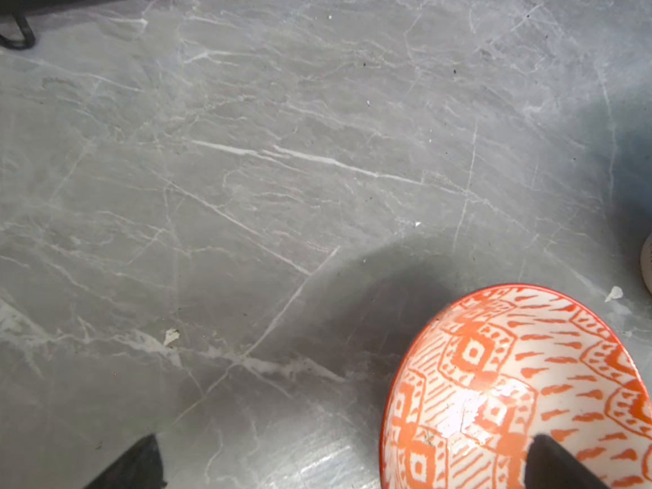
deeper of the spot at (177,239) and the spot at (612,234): The spot at (612,234).
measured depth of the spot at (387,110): 21.4 cm.
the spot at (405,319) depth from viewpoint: 20.0 cm.
